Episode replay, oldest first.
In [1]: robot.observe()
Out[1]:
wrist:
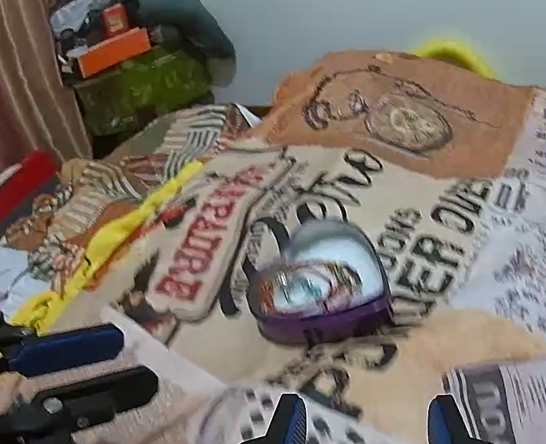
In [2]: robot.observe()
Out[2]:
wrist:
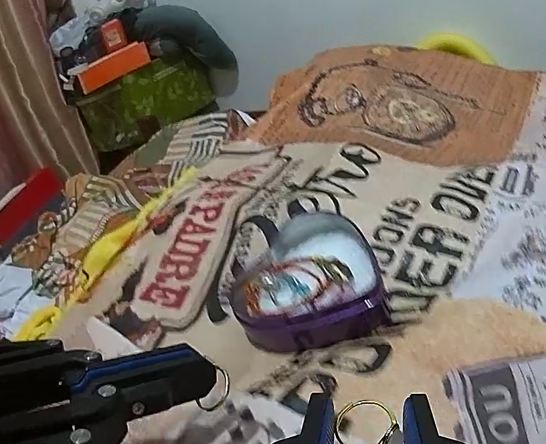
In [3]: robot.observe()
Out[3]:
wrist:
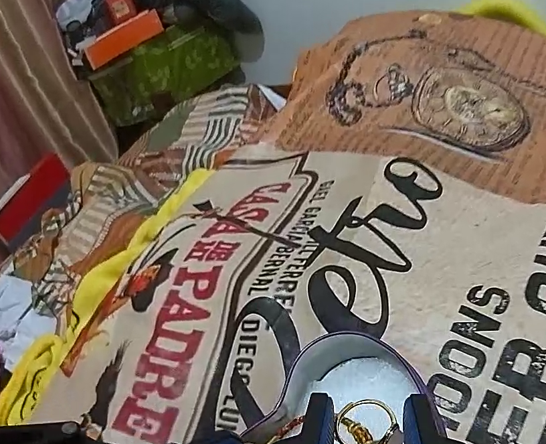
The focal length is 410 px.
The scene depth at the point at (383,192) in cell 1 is 42 cm.
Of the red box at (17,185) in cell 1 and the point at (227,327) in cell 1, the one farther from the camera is the red box at (17,185) in cell 1.
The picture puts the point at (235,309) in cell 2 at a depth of 27 cm.
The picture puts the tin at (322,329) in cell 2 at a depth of 24 cm.
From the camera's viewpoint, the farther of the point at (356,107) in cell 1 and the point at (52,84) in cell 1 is the point at (52,84) in cell 1.
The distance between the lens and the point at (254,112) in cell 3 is 93 cm.
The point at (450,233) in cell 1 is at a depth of 34 cm.
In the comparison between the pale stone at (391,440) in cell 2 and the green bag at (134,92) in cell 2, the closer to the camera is the pale stone.
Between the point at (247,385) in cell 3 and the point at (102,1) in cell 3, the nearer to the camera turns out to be the point at (247,385) in cell 3.
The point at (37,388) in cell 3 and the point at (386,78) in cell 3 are 63 cm apart.
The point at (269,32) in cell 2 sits 155 cm from the camera.
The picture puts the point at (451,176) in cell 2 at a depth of 36 cm.
